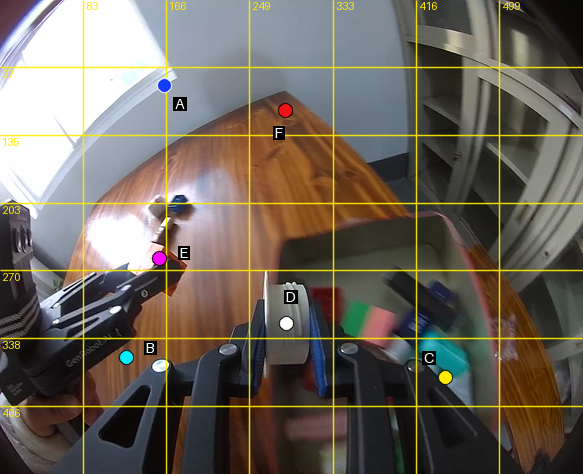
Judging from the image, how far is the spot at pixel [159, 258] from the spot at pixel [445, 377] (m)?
about 0.259 m
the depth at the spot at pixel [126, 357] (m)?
about 0.267 m
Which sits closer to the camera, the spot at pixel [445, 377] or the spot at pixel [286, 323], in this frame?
the spot at pixel [286, 323]
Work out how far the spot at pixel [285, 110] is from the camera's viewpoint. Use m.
about 0.547 m
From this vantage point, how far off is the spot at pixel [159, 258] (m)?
about 0.155 m
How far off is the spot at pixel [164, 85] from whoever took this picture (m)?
about 0.585 m
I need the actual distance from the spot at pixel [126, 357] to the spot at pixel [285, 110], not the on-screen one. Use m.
about 0.684 m
